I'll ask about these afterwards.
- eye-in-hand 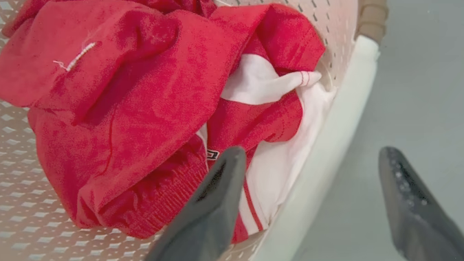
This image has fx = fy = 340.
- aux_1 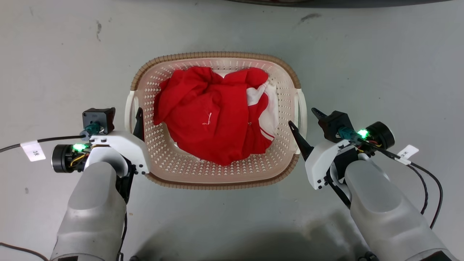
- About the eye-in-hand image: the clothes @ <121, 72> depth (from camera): 0.26 m
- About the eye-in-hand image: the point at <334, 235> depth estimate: 0.26 m
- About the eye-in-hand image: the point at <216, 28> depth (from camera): 0.25 m
